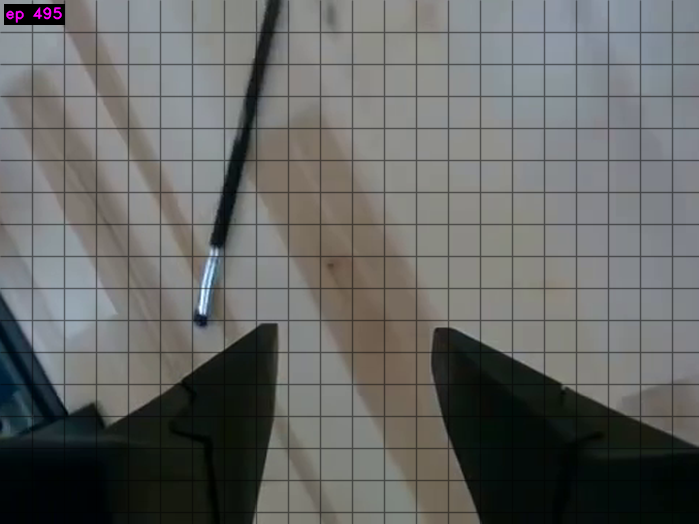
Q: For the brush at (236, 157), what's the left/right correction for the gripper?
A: Should be 42 millimeters left.
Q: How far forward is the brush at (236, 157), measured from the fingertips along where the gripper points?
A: 100 millimeters.
